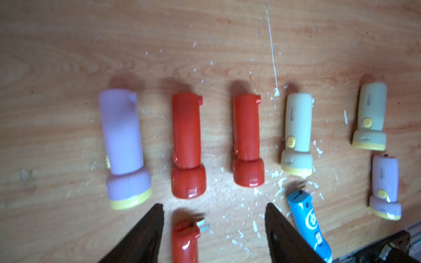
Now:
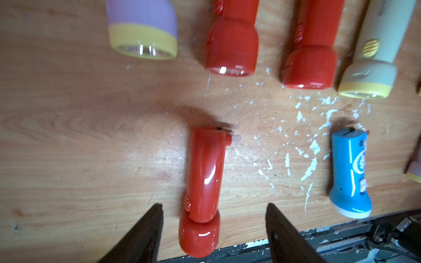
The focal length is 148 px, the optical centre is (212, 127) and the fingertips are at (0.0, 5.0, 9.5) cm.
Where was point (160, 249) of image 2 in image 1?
out of view
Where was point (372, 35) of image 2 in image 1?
[290, 133]
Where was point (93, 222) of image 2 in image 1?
out of view
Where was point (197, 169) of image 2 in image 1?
[177, 258]
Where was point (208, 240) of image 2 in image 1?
out of view
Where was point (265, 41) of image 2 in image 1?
[216, 152]
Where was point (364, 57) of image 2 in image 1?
[289, 147]
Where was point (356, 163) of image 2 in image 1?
[308, 222]
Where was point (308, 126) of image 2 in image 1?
[265, 196]
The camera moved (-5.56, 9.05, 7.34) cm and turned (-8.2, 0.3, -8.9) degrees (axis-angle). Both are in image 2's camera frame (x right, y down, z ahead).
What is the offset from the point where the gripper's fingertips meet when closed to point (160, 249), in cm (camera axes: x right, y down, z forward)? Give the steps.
Match in image 1: out of view, so can't triangulate
Depth ~ 18.5 cm
Right of the camera ~ -6.6 cm
Down from the camera ~ 14.5 cm
Offset = (right, down, depth) - fingertips = (-6.6, 14.5, 18.5) - (0.0, 5.0, 9.5) = (-6.6, 9.5, 9.0) cm
Is that point where the fingertips would close? no
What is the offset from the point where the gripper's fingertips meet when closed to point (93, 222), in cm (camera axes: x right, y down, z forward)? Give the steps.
Match in image 1: out of view, so can't triangulate
Depth ~ 15.6 cm
Right of the camera ~ -12.6 cm
Down from the camera ~ 9.4 cm
Offset = (right, down, depth) - fingertips = (-12.6, 9.4, 15.6) - (0.0, 5.0, 9.5) = (-12.6, 4.4, 6.1) cm
Is that point where the fingertips would close? no
